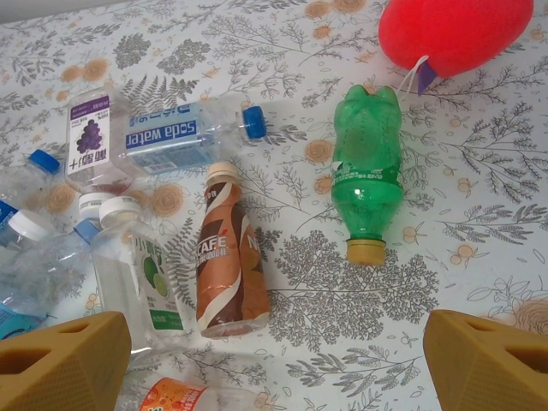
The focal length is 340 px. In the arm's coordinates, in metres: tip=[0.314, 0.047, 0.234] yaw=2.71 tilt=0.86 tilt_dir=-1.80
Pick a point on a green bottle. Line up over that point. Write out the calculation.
Green bottle: pixel (366, 167)
Where the gripper would land: (334, 335)
Gap right in the picture ≈ 0.039 m
Gap up in the picture ≈ 0.127 m
Picture right, in the arm's axes = (cos(yaw), sin(yaw)) = (cos(2.71), sin(2.71)) = (-0.908, 0.418)
Picture up, in the arm's axes = (-sin(yaw), cos(yaw)) = (-0.418, -0.908)
Move = gap right * picture right + gap up * picture up = 0.039 * (-0.908, 0.418) + 0.127 * (-0.418, -0.908) = (-0.088, -0.099) m
New position = tip + move = (0.314, 0.047) + (-0.088, -0.099) = (0.226, -0.052) m
Distance to move = sqrt((-0.088)^2 + (-0.099)^2) = 0.132 m
Already lined up (within 0.02 m)? 0.132 >= 0.02, so no
